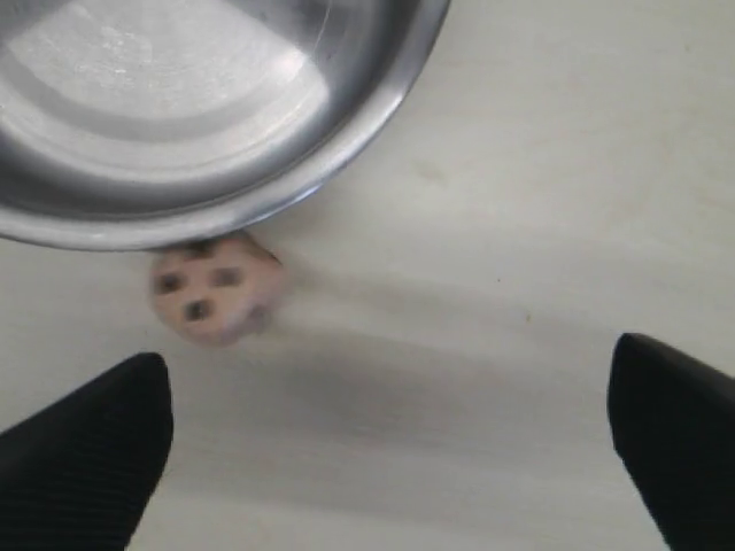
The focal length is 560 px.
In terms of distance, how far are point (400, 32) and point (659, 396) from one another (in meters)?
0.111

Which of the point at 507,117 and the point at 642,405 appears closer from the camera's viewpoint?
the point at 642,405

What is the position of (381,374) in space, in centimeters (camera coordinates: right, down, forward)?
(0.6, 4.3, 20.0)

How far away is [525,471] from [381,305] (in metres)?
0.082

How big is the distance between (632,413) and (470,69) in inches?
5.08

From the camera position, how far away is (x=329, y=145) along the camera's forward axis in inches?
5.98

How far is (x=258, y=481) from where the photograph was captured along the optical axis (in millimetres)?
199

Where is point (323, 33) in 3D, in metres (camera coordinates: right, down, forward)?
(-0.014, -0.072, 0.187)

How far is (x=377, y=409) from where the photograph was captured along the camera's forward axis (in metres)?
0.201

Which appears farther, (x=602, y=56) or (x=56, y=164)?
(x=602, y=56)

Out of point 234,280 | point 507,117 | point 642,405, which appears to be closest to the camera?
point 642,405

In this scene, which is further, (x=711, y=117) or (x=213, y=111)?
(x=711, y=117)

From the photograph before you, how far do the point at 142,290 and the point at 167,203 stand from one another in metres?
0.032

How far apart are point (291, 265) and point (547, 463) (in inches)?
4.67

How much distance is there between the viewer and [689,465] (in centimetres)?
9.1

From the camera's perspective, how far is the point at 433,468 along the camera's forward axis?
205mm

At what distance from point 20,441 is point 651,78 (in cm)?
21.3

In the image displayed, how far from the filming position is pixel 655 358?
103 millimetres

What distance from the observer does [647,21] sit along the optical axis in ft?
0.661

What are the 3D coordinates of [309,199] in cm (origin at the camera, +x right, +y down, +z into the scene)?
(-1.9, -1.8, 19.3)

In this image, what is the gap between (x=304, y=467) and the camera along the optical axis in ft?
0.657

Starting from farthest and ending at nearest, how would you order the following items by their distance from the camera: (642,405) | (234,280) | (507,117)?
1. (507,117)
2. (234,280)
3. (642,405)

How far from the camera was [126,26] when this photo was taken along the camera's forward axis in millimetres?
181
